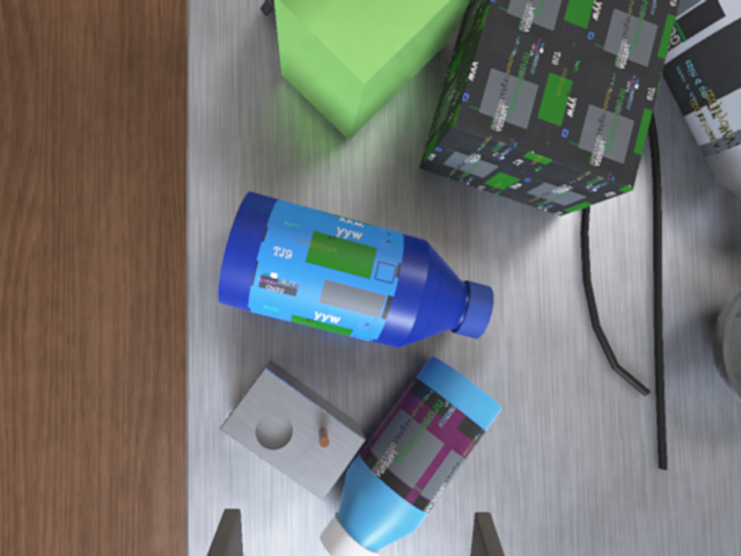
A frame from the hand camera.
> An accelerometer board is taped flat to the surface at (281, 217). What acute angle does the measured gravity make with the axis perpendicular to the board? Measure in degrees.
approximately 37 degrees
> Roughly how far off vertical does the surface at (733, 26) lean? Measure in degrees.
approximately 56 degrees
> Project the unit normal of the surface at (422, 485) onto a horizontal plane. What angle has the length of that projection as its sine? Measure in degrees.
approximately 12 degrees
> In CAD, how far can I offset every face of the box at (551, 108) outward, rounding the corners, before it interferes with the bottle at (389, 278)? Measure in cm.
approximately 4.8 centimetres
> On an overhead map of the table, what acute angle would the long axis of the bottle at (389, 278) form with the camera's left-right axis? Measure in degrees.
approximately 14 degrees
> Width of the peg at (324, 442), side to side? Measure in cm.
approximately 0.5 centimetres
